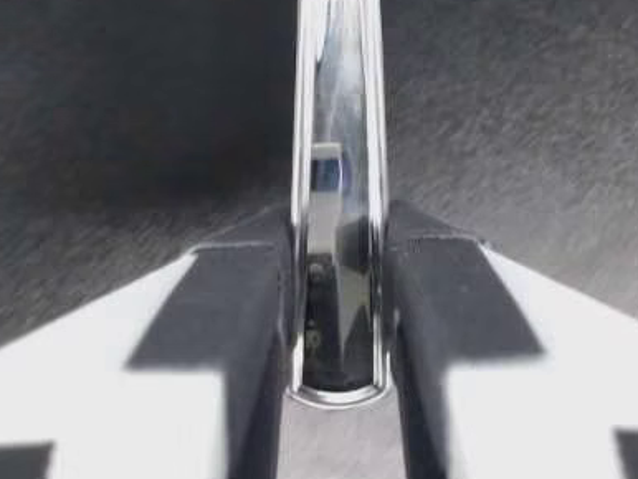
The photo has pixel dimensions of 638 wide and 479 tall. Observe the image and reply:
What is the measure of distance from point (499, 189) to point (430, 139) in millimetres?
19

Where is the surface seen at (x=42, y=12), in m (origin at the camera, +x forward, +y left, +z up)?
(0.207, 0.055, 0.045)

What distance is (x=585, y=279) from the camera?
22.9 centimetres

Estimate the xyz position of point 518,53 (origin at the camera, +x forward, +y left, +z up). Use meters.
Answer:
(0.219, -0.042, 0.039)

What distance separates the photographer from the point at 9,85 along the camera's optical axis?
0.209m

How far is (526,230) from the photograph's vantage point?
226 millimetres

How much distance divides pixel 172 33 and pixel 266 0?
0.020 m

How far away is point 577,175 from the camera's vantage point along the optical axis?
225 millimetres

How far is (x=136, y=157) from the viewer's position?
8.43 inches

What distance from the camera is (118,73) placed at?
21.1cm

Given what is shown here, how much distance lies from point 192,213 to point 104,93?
0.098 feet

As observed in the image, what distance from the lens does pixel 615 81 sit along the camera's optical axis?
0.729 ft

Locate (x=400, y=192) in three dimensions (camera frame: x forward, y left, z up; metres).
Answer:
(0.221, -0.017, 0.010)

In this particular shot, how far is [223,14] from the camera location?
211 mm

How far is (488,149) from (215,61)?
0.196 ft

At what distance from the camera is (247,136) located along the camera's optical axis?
216 mm

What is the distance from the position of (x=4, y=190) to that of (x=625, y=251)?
131 mm
